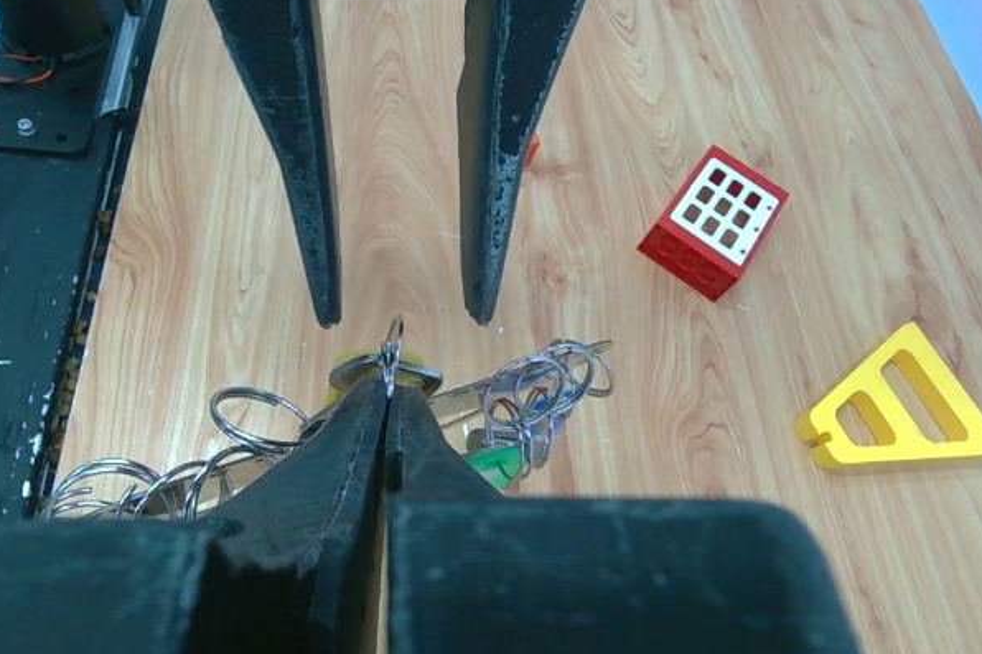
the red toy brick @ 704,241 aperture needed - 0.062 m
